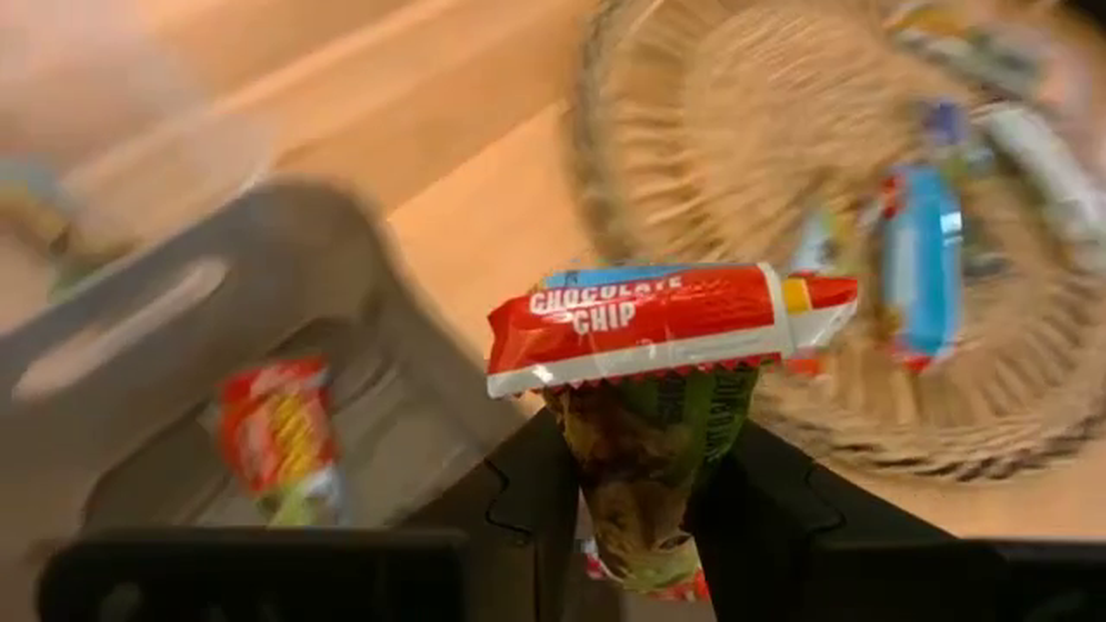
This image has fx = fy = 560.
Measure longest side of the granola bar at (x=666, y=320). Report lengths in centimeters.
4.1 cm
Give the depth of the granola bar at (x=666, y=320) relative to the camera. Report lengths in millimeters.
60 mm
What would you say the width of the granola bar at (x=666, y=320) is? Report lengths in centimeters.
1.2 cm
